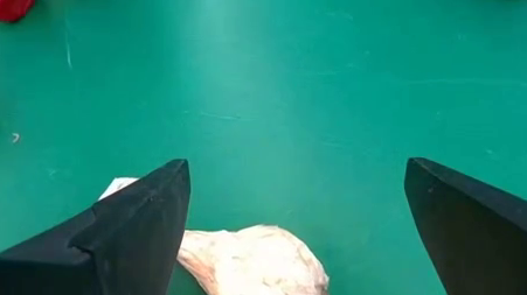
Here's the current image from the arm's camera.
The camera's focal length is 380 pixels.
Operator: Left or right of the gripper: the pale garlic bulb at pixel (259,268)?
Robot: Left
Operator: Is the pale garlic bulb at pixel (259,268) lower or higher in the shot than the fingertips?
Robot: Lower
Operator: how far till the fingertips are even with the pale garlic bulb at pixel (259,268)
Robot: 12 mm
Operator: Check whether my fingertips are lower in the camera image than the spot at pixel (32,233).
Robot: No
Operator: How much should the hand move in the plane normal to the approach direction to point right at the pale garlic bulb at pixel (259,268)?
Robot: 10 mm to the left, 43 mm down
